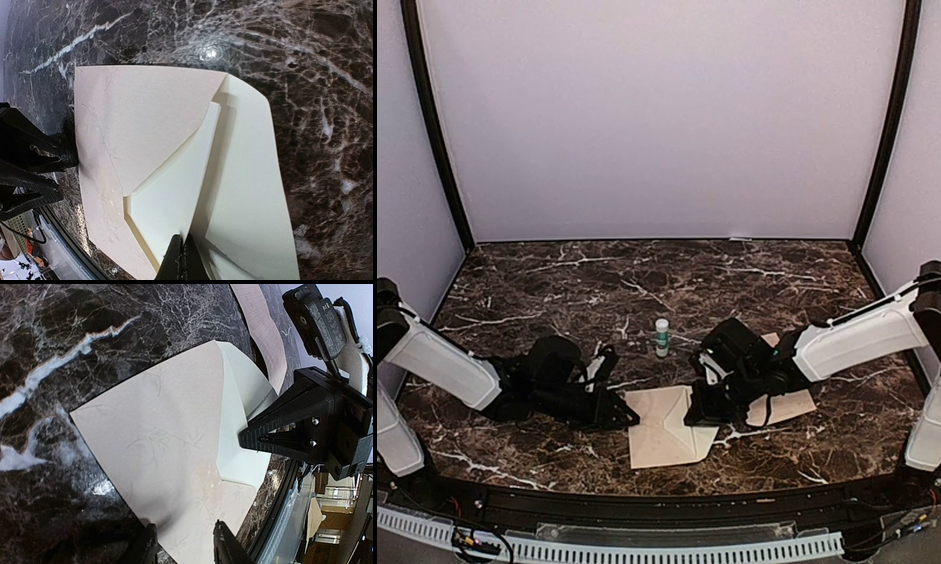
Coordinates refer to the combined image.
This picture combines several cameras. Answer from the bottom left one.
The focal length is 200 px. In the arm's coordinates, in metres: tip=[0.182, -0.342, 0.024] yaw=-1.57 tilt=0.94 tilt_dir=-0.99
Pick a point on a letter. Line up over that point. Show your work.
Letter: pixel (258, 325)
Where the gripper would land: (167, 523)
Gap right in the image ≈ 0.162 m
Gap up in the image ≈ 0.187 m
Image right, in the arm's axes = (cos(yaw), sin(yaw)) = (cos(-1.57), sin(-1.57)) = (0.001, -1.000)
Image up, in the arm's axes = (-sin(yaw), cos(yaw)) = (1.000, 0.001)
Move = gap right * image right + gap up * image up = 0.162 * (0.001, -1.000) + 0.187 * (1.000, 0.001) = (0.187, -0.162) m
Target = tip + move = (0.182, -0.342) + (0.187, -0.162) = (0.369, -0.504) m
Distance to move = sqrt(0.187^2 + (-0.162)^2) = 0.247 m
Lined up already (within 0.02 m)? 0.247 >= 0.02, so no
